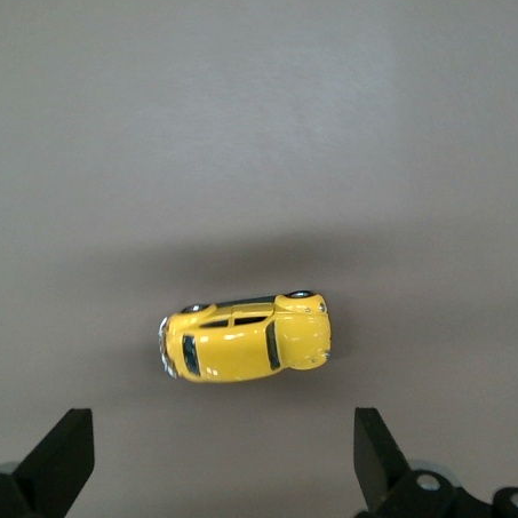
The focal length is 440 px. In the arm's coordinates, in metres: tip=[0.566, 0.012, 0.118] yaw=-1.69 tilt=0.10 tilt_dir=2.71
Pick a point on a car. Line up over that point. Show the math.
Car: at (244, 336)
Spot straight below the gripper: (241, 316)
Offset right in the picture ≈ 0.002 m
Offset up in the picture ≈ -0.009 m
Picture right, in the arm's axes = (cos(yaw), sin(yaw)) = (cos(-1.69), sin(-1.69)) = (-0.119, -0.993)
Picture up, in the arm's axes = (-sin(yaw), cos(yaw)) = (0.993, -0.119)
Move = offset right × picture right + offset up × picture up = 0.002 × (-0.119, -0.993) + (-0.009) × (0.993, -0.119) = (-0.009, -0.001) m
New position = tip + move = (0.566, 0.012) + (-0.009, -0.001) = (0.557, 0.011) m
Distance to move = √((-0.009)² + (-0.001)²) = 0.009 m
Already lined up (within 0.02 m)? 0.009 < 0.02, so yes
